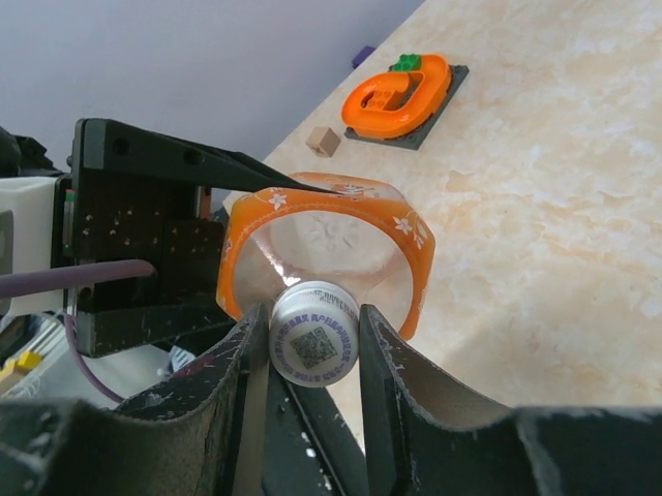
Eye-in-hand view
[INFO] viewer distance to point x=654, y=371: 30.0 centimetres
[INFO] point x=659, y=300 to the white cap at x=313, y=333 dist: 30.4 centimetres
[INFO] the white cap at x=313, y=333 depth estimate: 13.5 centimetres
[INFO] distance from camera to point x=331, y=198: 18.8 centimetres
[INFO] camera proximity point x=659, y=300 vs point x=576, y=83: point x=659, y=300
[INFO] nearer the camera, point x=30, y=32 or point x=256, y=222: point x=256, y=222
